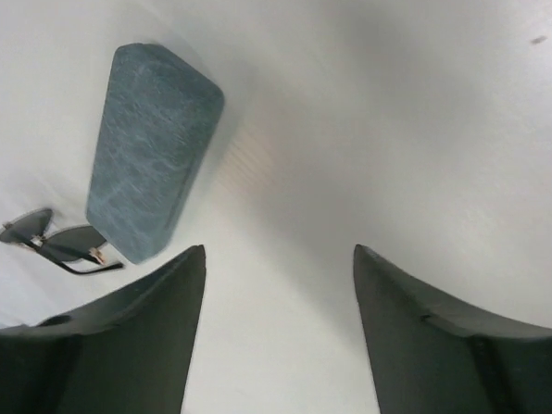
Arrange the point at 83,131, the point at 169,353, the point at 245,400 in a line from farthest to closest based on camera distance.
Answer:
the point at 245,400 → the point at 83,131 → the point at 169,353

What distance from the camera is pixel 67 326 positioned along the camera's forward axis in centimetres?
6.9

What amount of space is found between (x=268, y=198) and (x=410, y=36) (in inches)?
5.13

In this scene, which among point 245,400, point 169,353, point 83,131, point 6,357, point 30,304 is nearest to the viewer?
point 6,357

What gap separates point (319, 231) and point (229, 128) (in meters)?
0.092

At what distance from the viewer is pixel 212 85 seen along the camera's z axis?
0.231 metres

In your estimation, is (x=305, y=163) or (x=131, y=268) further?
(x=131, y=268)

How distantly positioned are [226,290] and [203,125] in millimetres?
150

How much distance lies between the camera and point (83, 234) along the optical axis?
33.9cm

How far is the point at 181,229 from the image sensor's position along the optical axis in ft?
1.000

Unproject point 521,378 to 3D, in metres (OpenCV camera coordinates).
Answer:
(0.034, 0.024, 0.049)

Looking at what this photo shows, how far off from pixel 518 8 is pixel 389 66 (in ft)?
0.190

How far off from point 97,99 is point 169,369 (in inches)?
10.40

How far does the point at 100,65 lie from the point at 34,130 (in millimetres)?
130

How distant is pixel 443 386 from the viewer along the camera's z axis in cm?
6.6

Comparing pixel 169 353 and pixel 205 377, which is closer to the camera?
pixel 169 353

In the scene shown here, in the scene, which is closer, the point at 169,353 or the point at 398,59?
the point at 169,353

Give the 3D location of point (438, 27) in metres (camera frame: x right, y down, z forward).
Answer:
(0.077, -0.086, 0.171)

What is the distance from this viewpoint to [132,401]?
0.078 metres

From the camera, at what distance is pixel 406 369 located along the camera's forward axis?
0.086 m

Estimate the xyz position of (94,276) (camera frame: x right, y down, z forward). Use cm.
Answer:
(-20.7, 7.9, 41.0)

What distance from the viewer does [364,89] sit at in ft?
0.644

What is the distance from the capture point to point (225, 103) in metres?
0.239
